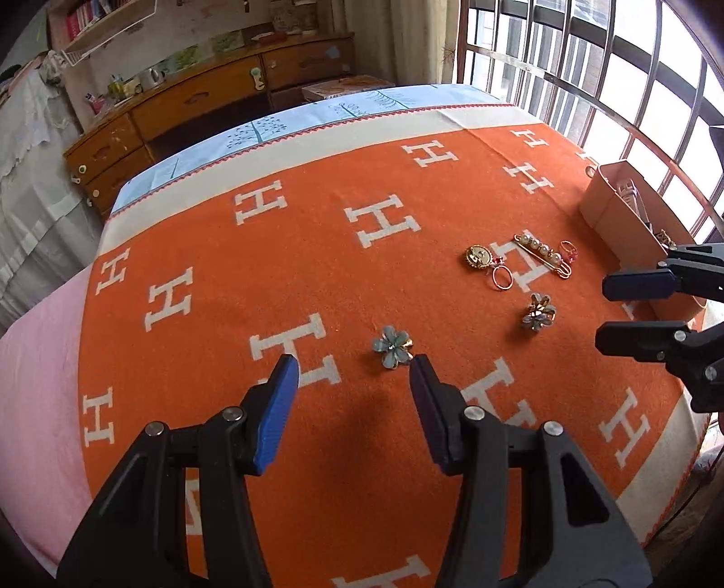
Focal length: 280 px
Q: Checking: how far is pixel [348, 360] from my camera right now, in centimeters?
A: ~14.7 cm.
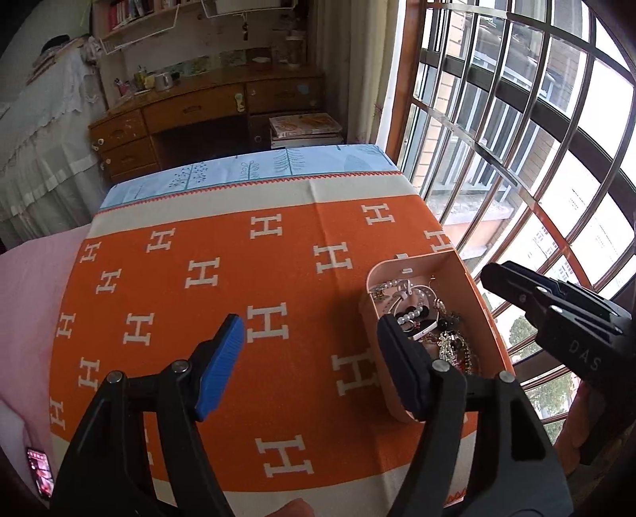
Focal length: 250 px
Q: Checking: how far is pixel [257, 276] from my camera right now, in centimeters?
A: ~30.2 cm.
